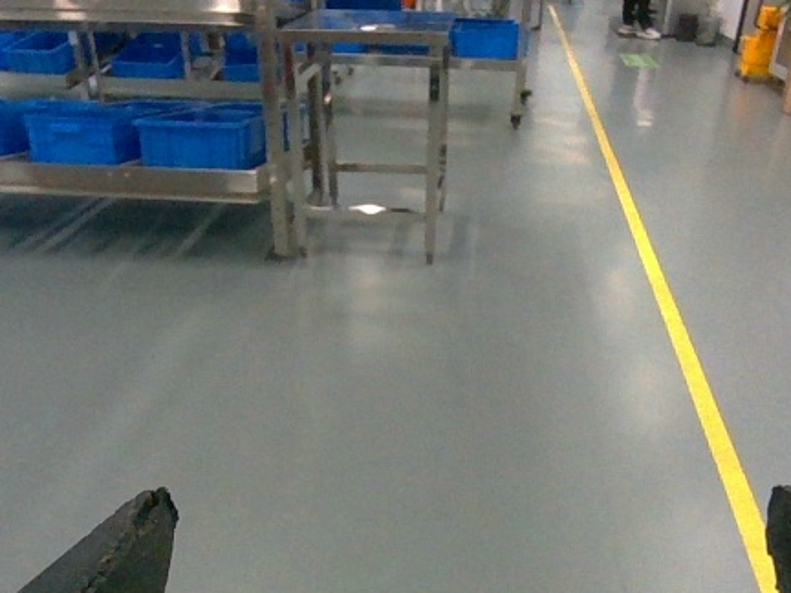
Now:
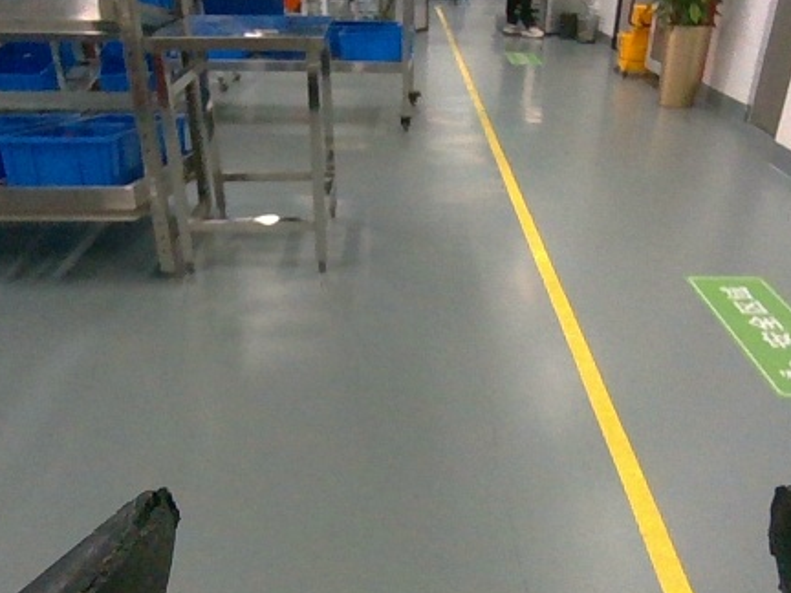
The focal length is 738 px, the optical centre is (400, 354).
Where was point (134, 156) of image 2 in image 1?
[258, 142]
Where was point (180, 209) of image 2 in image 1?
[297, 195]
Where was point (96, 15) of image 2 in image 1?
[235, 7]
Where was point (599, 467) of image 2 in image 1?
[702, 475]
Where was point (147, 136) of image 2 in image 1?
[272, 124]
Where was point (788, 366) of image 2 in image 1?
out of view
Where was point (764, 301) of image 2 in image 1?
out of view
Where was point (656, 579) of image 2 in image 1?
[758, 591]
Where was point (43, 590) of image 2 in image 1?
on the gripper
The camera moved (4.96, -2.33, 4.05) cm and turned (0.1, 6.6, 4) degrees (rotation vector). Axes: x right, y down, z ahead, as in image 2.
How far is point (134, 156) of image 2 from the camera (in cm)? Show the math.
Same point in image 1: (258, 142)
Lens distortion: small
Without the rotation = (258, 142) rotated by (-0.1, -6.6, -4) degrees = (153, 151)
Disparity in x = 153 − 134 = 19 px
Pixels from centre = 153 − 400 = -247 px
Depth = (focal length × move right − pixels from centre × move ahead) / disparity = (738 × 4.96 − (-247) × 4.05) / 19 = (3660.48 − (-1000.35)) / 19 = 4660.83 / 19 = 245.3 cm
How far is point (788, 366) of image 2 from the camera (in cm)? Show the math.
Same point in image 1: out of view, so can't triangulate
Depth by eye ≈ 209.8 cm
